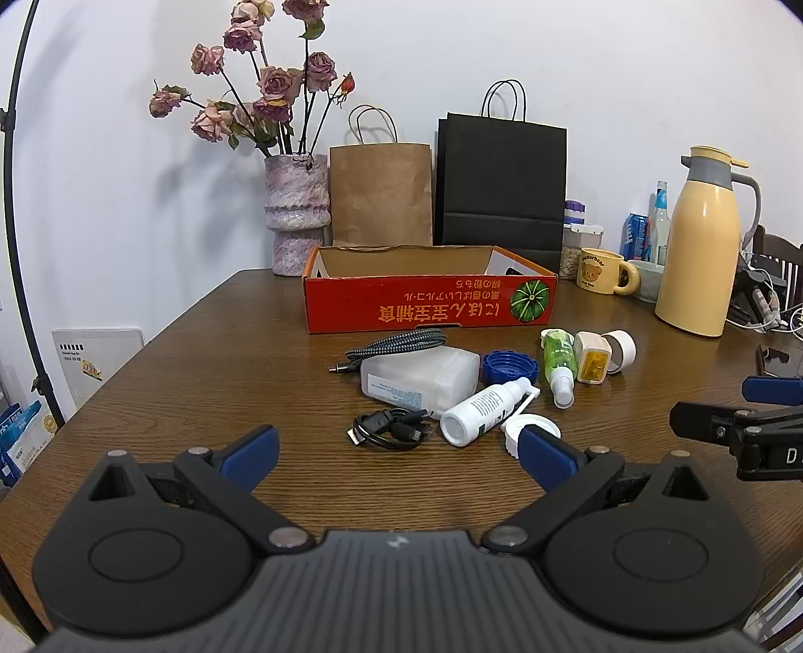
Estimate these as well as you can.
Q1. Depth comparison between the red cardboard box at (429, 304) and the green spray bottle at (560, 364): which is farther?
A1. the red cardboard box

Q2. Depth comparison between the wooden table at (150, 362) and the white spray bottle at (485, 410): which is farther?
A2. the wooden table

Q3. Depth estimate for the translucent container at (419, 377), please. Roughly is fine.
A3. The camera is 29 cm from the translucent container at (419, 377).

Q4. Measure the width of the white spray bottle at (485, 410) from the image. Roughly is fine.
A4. I'd say 3 cm.

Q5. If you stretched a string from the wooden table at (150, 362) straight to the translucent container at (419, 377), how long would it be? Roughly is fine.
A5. Looks like 32 cm.

